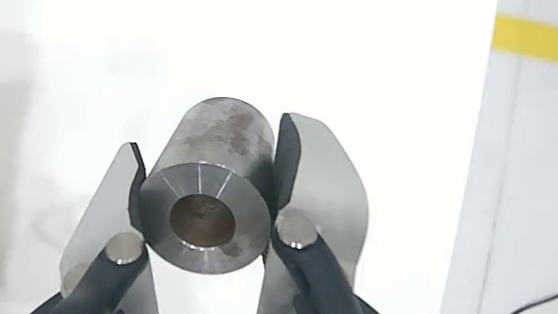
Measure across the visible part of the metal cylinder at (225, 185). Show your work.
Actual size ≈ 3.4 cm
Edges: (143, 185), (273, 185)
Apparent size = 273 - 143 = 130 px
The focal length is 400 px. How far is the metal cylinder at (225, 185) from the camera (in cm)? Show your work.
Distance = focal length × actual size / apparent size = 400 × 3.4 / 130 = 10.5 cm
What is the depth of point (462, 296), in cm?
97.3
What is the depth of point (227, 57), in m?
0.361
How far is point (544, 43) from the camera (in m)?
1.042
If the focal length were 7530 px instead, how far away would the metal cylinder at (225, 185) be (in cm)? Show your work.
Distance = focal length × actual size / apparent size = 7530 × 3.4 / 130 = 196.9 cm
